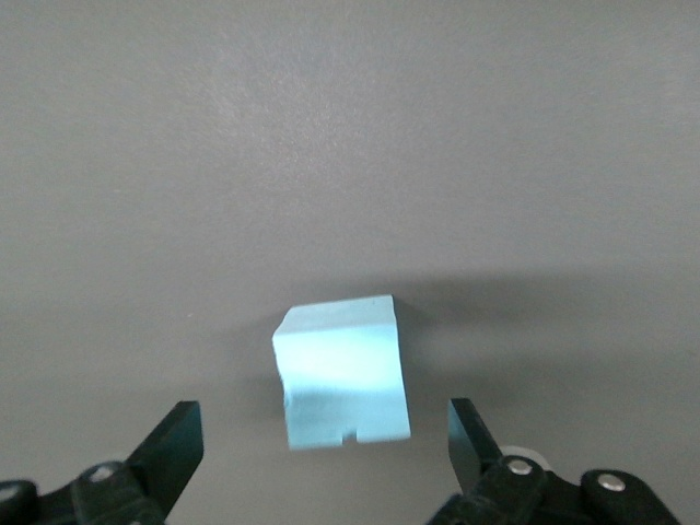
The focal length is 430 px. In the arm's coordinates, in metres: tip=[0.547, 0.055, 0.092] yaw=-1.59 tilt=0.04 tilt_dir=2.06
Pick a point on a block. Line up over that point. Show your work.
Block: pixel (336, 349)
Spot straight below the gripper: (334, 388)
Gap right in the image: about 0.001 m
Gap up in the image: about 0.020 m
Image right, in the arm's axes = (cos(yaw), sin(yaw)) = (cos(-1.59), sin(-1.59)) = (-0.019, -1.000)
Image up, in the arm's axes = (-sin(yaw), cos(yaw)) = (1.000, -0.019)
Move = gap right * image right + gap up * image up = 0.001 * (-0.019, -1.000) + 0.020 * (1.000, -0.019) = (0.020, -0.001) m
Goal = tip + move = (0.547, 0.055) + (0.020, -0.001) = (0.567, 0.054) m
Length of the move = sqrt(0.020^2 + (-0.001)^2) = 0.02002 m
Already lined up (within 0.02 m)? 0.02002 >= 0.02, so no
